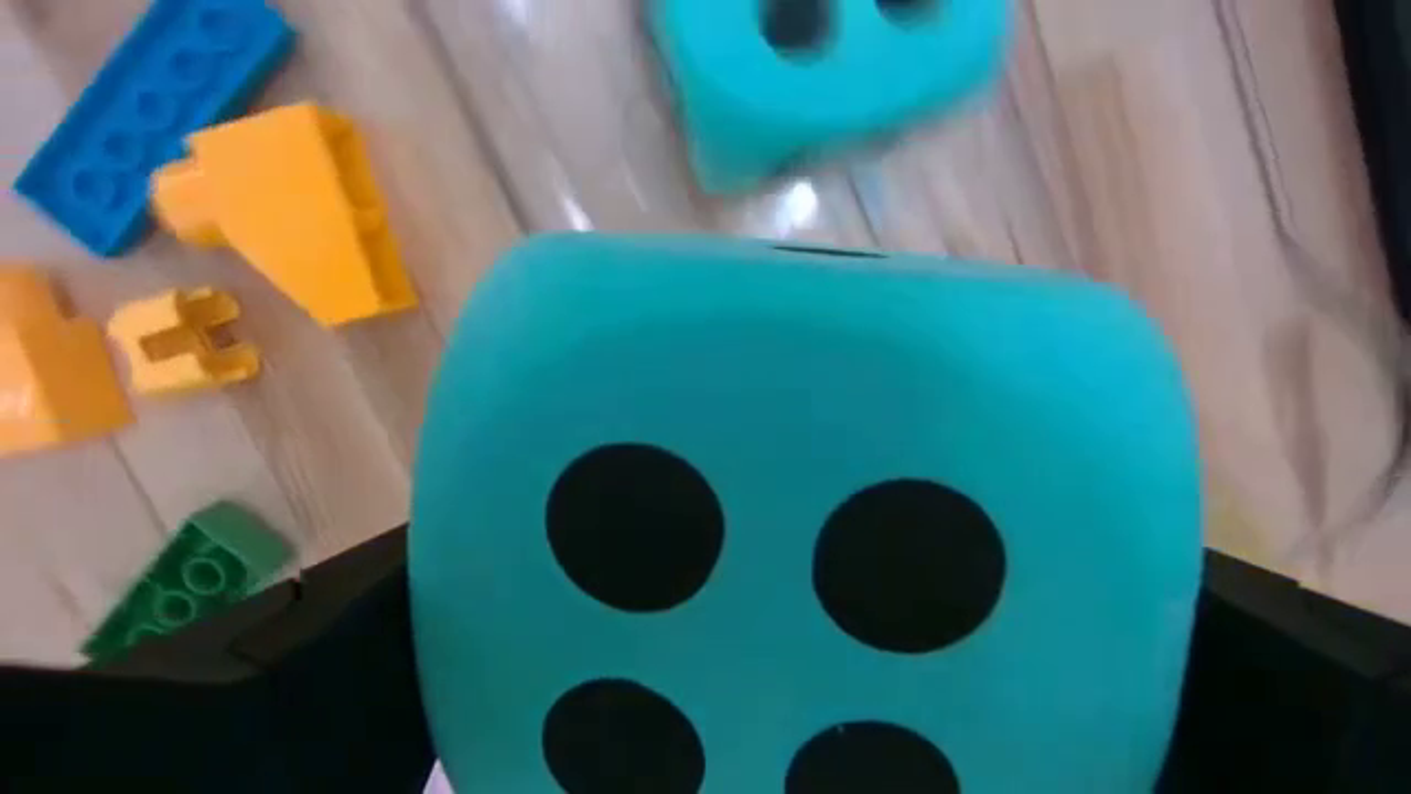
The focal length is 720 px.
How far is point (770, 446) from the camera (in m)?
0.064
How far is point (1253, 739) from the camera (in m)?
0.070
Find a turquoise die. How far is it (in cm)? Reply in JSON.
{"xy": [805, 503], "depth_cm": 6.4}
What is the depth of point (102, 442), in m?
0.249
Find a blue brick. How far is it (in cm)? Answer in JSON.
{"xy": [203, 51], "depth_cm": 21.7}
